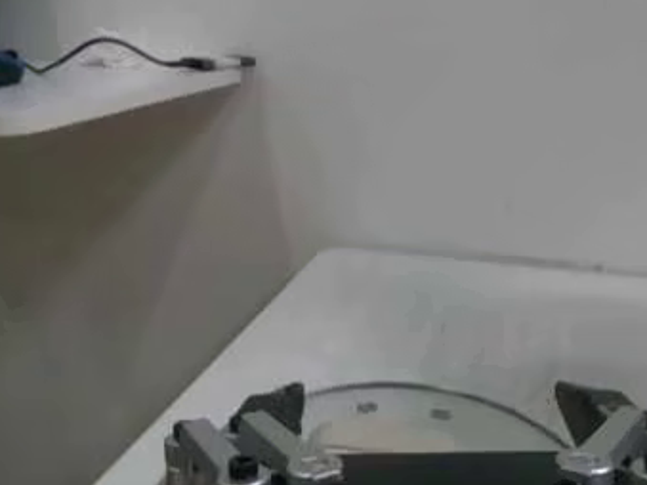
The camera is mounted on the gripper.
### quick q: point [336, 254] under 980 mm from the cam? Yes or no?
yes

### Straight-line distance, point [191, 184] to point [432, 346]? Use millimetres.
434 mm

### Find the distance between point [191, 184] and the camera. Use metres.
0.847 m

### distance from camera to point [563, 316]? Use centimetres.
58.2 cm

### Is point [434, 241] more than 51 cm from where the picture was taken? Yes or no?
yes

